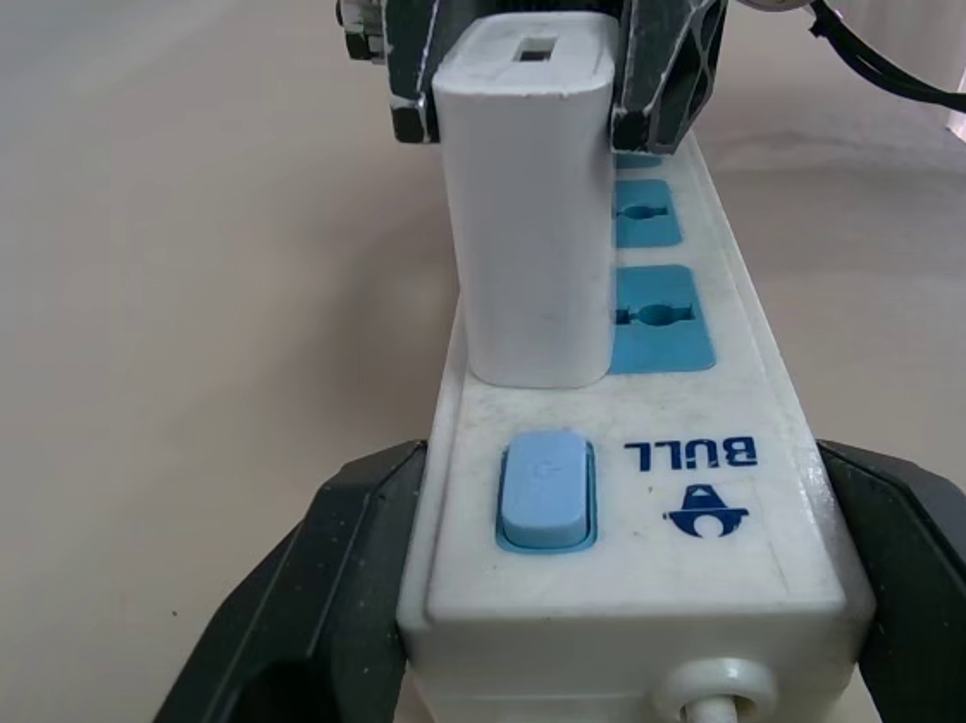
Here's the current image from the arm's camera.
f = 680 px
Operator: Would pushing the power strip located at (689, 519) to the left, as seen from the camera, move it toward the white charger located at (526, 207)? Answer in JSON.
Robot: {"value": "yes"}
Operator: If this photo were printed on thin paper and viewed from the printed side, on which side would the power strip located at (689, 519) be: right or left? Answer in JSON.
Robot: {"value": "right"}
